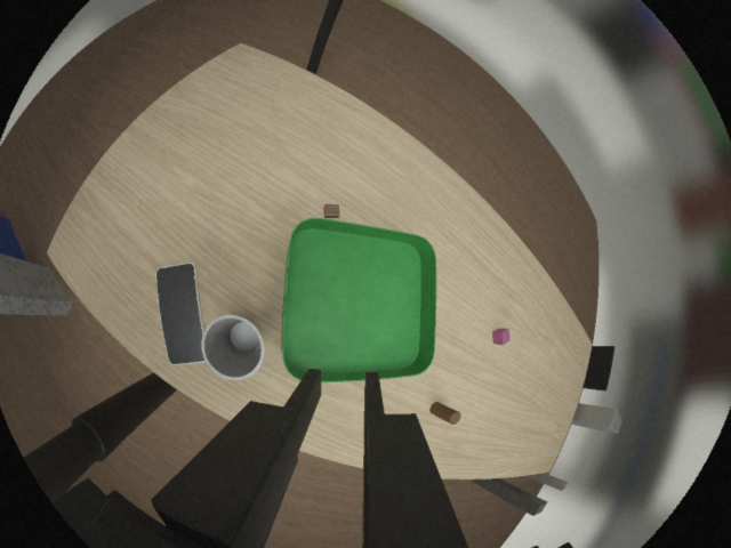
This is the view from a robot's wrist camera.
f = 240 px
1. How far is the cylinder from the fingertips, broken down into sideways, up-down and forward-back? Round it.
6 inches to the right; 6 inches down; 9 inches forward.
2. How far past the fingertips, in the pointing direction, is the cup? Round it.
6 inches.
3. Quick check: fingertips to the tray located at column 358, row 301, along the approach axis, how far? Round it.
9 inches.
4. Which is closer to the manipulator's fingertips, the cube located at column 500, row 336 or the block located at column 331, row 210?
The block.
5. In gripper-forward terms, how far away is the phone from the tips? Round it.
5 inches.
